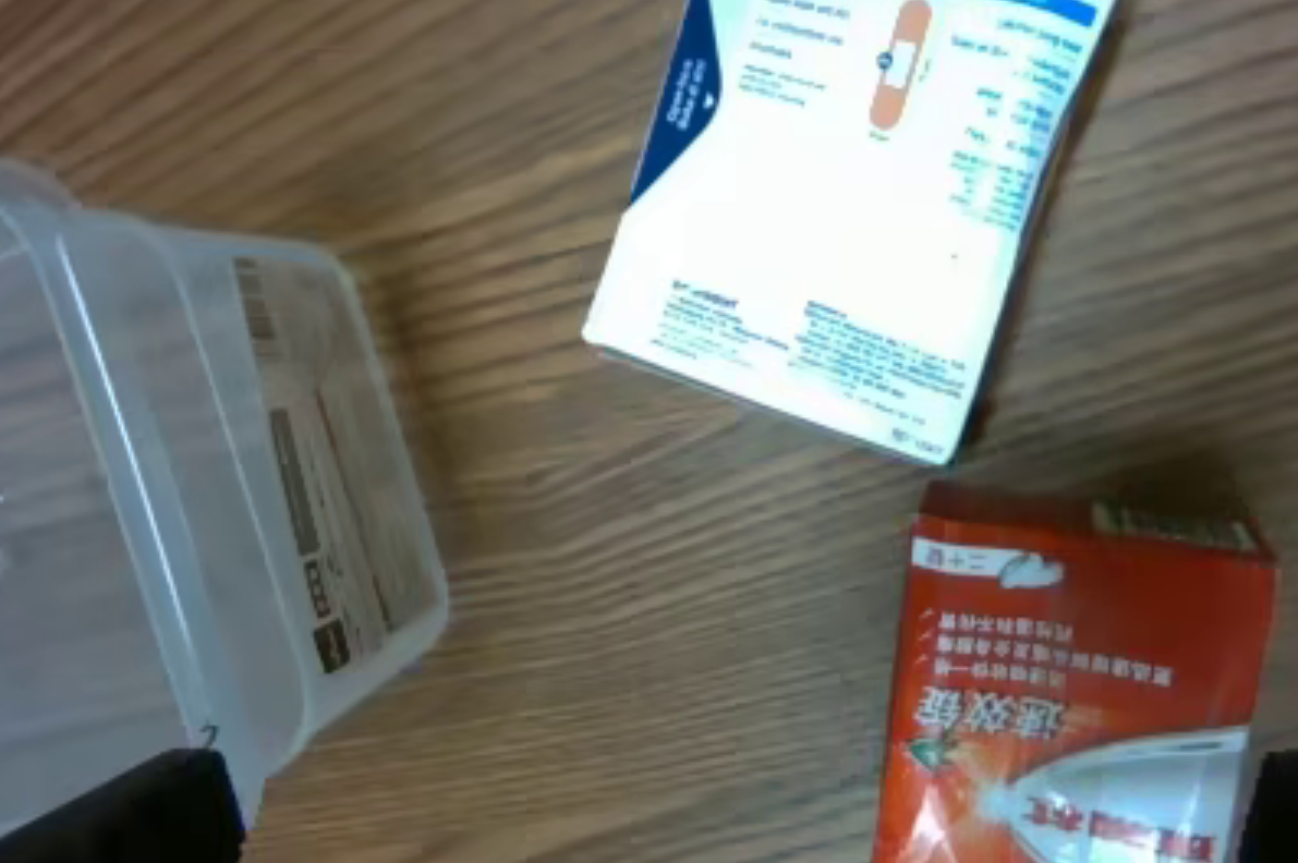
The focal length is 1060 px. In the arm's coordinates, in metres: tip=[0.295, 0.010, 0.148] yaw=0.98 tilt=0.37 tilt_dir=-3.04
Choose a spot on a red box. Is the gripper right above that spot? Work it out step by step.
Red box: at (1087, 606)
Going straight down, the gripper lands at: (894, 474)
Offset right in the image ≈ 0.042 m
Offset up in the image ≈ -0.019 m
Image right, in the arm's axes = (cos(yaw), sin(yaw)) = (cos(0.98), sin(0.98)) = (0.557, 0.830)
Image up, in the arm's axes = (-sin(yaw), cos(yaw)) = (-0.830, 0.557)
Move = offset right × image right + offset up × image up = 0.042 × (0.557, 0.830) + (-0.019) × (-0.830, 0.557) = (0.039, 0.024) m
Target = tip + move = (0.295, 0.010) + (0.039, 0.024) = (0.334, 0.034) m
Distance to move = √(0.039² + 0.024²) = 0.046 m
Lined up (within 0.02 m)? 0.046 ≥ 0.02, so no
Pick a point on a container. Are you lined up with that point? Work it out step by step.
Container: at (50, 439)
Going straight down, the gripper lands at: (894, 474)
Offset right in the image ≈ -0.250 m
Offset up in the image ≈ -0.004 m
Image right, in the arm's axes = (cos(yaw), sin(yaw)) = (cos(0.98), sin(0.98)) = (0.557, 0.830)
Image up, in the arm's axes = (-sin(yaw), cos(yaw)) = (-0.830, 0.557)
Move = offset right × image right + offset up × image up = -0.250 × (0.557, 0.830) + (-0.004) × (-0.830, 0.557) = (-0.136, -0.210) m
Target = tip + move = (0.295, 0.010) + (-0.136, -0.210) = (0.159, -0.200) m
Distance to move = √((-0.136)² + (-0.210)²) = 0.250 m
Lined up (within 0.02 m)? 0.250 ≥ 0.02, so no
